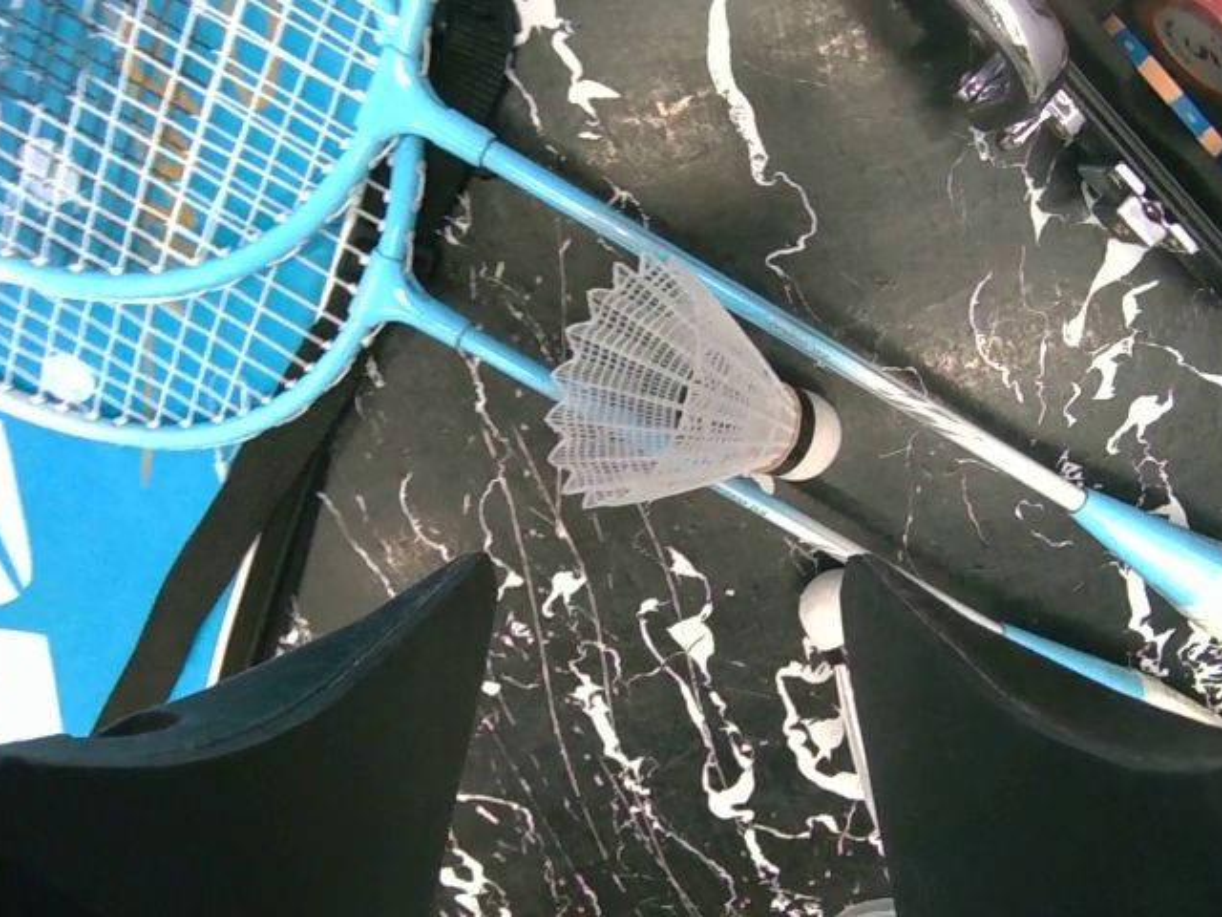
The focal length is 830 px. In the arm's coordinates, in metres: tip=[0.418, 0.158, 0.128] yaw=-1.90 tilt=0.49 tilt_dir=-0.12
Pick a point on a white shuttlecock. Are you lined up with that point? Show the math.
White shuttlecock: at (711, 409)
Spot straight below the gripper: (697, 450)
Error right in the picture ≈ 0.003 m
Error up in the picture ≈ 0.010 m
Picture right, in the arm's axes = (cos(yaw), sin(yaw)) = (cos(-1.90), sin(-1.90)) = (-0.323, -0.946)
Picture up, in the arm's axes = (-sin(yaw), cos(yaw)) = (0.946, -0.323)
Move = error right × picture right + error up × picture up = 0.003 × (-0.323, -0.946) + 0.010 × (0.946, -0.323) = (0.008, -0.006) m
Target = tip + move = (0.418, 0.158) + (0.008, -0.006) = (0.426, 0.152) m
Length of the move = √(0.008² + (-0.006)²) = 0.010 m
Lined up (within 0.02 m)? 0.010 < 0.02, so yes
